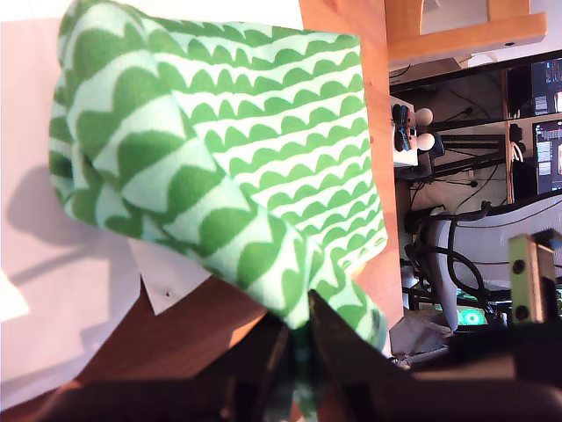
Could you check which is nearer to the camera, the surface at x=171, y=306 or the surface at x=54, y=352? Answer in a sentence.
Comparing the surface at x=171, y=306 with the surface at x=54, y=352, the nearer to the camera is the surface at x=54, y=352.
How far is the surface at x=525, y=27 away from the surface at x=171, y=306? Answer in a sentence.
The surface at x=171, y=306 lies at a distance from the surface at x=525, y=27 of about 22.2 in.
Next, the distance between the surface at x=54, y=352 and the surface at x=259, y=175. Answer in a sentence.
Measured in 3D, the distance from the surface at x=54, y=352 to the surface at x=259, y=175 is 4.6 in.
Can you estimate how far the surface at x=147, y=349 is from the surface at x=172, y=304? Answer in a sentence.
distance from the surface at x=172, y=304 to the surface at x=147, y=349 is roughly 0.9 in
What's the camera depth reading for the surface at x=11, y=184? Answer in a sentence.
Looking through the camera, the surface at x=11, y=184 is about 5.2 in away.
